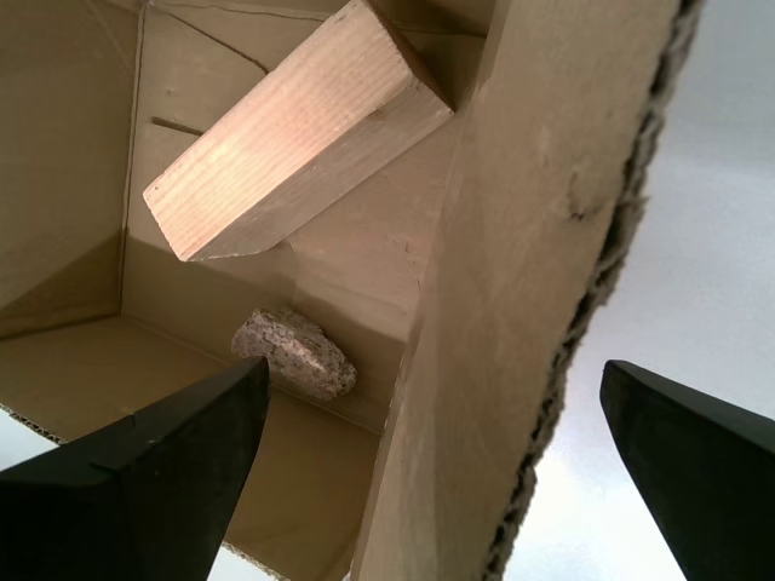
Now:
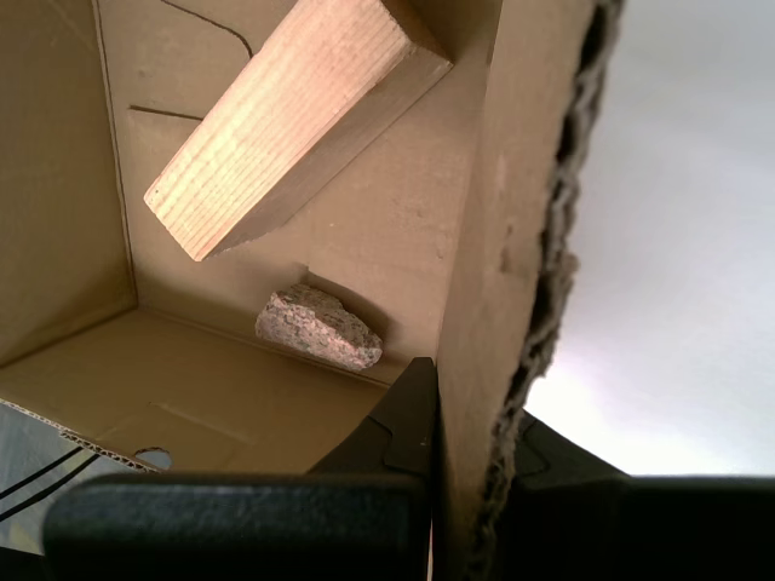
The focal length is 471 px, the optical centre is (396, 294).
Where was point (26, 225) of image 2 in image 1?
[26, 211]
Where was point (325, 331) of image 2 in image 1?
[301, 352]
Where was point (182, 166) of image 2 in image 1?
[185, 167]
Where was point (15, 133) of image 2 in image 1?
[38, 124]
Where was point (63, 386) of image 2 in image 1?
[23, 373]
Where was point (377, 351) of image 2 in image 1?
[350, 380]
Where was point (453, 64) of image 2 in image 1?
[454, 113]
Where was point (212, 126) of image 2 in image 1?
[220, 132]
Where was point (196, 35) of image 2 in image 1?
[225, 64]
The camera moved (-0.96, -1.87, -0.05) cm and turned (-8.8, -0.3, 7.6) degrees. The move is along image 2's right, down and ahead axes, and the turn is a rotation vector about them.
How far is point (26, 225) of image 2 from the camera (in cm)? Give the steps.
Same point in image 1: (26, 211)
Lens distortion: too large to triangulate
Depth ≈ 23.1 cm
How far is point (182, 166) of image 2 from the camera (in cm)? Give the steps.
Same point in image 1: (185, 167)
Lens distortion: small
Without the rotation = (185, 167) rotated by (8.8, 0.3, -7.6) degrees = (157, 117)
Shift in y = 117 - 166 = -49 px
Pixels from centre = 117 - 294 = -177 px
Depth = (focal length · move down - pixels from centre · move ahead) / shift = (471 · (-1.87) - (-177) · (-0.05)) / (-49) = (-880.77 - 8.85) / (-49) = -889.62 / (-49) = 18.2 cm
